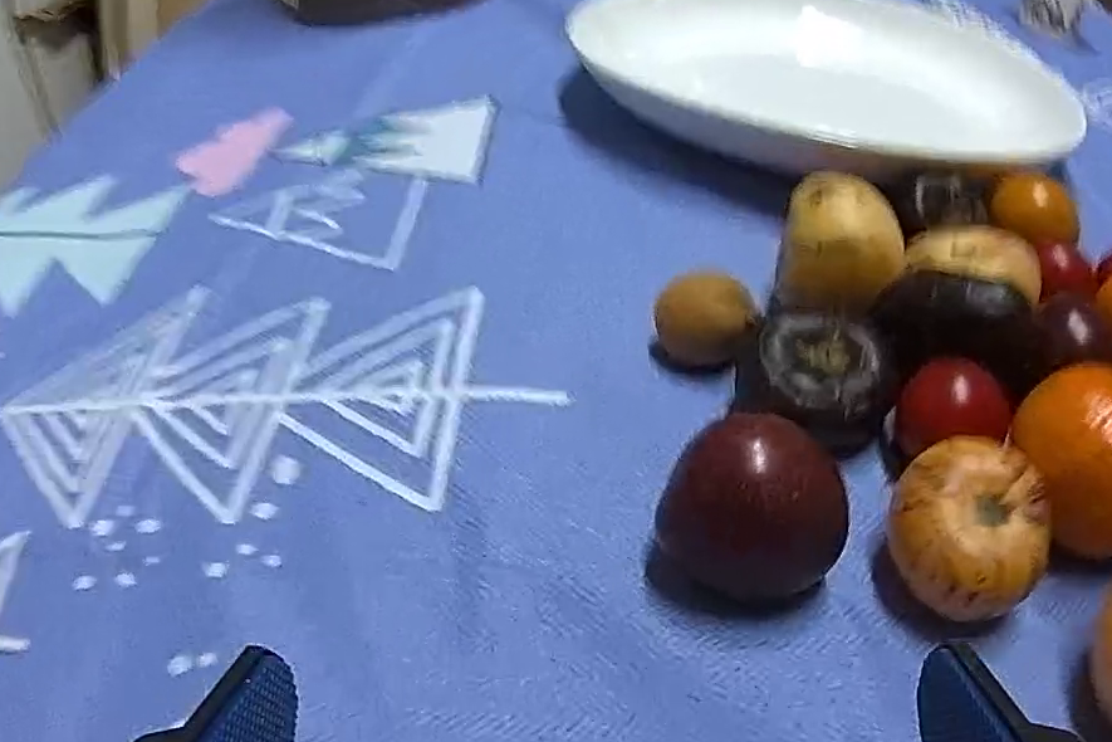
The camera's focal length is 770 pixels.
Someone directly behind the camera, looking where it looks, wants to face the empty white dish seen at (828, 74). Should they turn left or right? Right.
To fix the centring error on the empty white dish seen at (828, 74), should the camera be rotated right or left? Right.
